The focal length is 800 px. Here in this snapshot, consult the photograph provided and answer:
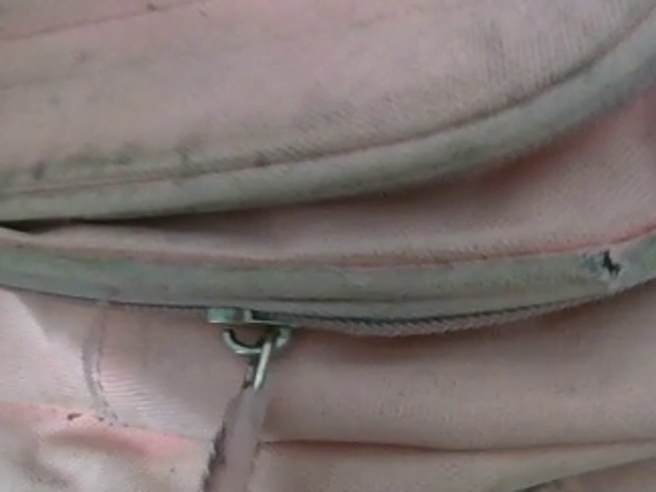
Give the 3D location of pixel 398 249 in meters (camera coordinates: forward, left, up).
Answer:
(0.106, -0.009, 0.000)

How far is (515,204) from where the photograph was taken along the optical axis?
105 mm

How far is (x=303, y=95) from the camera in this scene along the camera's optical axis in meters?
0.109

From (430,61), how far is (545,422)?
0.166 ft

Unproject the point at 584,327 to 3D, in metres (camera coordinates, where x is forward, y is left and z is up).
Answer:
(0.112, -0.035, -0.011)

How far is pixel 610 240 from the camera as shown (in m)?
0.100

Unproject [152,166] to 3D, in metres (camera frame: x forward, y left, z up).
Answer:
(0.114, 0.026, 0.012)

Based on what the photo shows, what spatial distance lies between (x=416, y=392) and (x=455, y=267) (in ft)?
0.068

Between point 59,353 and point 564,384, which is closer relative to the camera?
point 564,384

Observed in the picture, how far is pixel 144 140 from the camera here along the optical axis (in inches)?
4.56

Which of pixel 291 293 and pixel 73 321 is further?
pixel 73 321

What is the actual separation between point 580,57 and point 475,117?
1.4 centimetres

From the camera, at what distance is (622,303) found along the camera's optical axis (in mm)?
111

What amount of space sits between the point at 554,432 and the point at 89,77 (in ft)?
0.283

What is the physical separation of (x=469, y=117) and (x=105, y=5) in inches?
2.35

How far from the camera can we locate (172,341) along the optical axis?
4.87 inches

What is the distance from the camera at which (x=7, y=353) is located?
138 millimetres

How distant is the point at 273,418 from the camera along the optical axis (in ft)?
0.395

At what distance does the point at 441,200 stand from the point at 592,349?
0.029 m

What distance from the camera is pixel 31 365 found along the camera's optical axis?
0.136 meters
